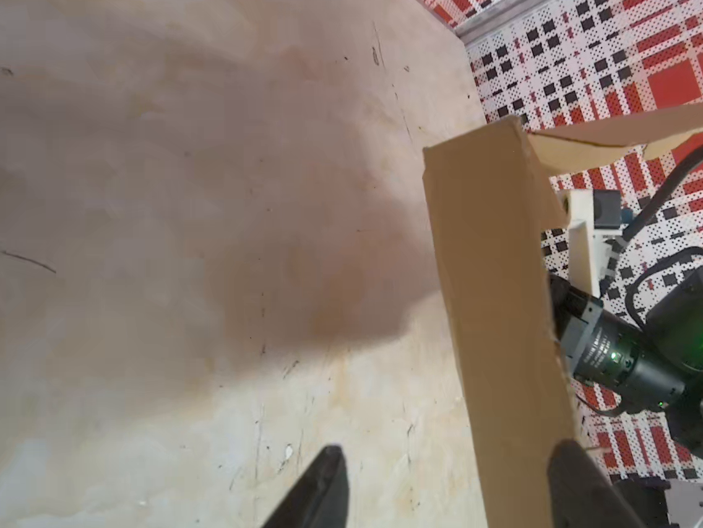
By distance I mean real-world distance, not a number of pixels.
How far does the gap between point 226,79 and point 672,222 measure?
73.6 cm

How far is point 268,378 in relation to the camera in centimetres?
27.2

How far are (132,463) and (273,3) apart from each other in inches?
12.50

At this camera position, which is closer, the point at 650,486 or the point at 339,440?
the point at 339,440

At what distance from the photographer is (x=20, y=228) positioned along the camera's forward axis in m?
0.205

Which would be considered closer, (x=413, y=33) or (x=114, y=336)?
(x=114, y=336)

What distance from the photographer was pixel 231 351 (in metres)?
0.260

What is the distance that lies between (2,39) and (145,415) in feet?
0.542

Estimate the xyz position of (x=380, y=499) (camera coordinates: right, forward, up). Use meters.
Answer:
(0.024, 0.317, -0.157)

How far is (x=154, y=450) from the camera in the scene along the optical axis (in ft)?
0.725

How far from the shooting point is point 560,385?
0.126m

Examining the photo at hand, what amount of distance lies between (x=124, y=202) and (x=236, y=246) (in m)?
0.061

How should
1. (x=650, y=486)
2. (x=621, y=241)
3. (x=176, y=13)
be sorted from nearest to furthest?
1. (x=176, y=13)
2. (x=621, y=241)
3. (x=650, y=486)

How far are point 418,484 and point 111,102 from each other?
322 millimetres

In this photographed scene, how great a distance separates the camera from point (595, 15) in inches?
26.42

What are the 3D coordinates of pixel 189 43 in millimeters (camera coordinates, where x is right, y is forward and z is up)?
(-98, 287, 131)

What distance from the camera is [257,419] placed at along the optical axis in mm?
261

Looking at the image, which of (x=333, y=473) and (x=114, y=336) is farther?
(x=114, y=336)

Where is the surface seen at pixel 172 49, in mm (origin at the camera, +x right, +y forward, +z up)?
(-104, 277, 122)

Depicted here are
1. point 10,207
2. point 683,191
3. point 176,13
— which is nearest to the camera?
point 10,207

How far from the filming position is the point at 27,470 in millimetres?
191

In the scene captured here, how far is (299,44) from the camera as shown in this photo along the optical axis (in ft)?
1.221

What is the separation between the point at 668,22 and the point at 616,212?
581 mm
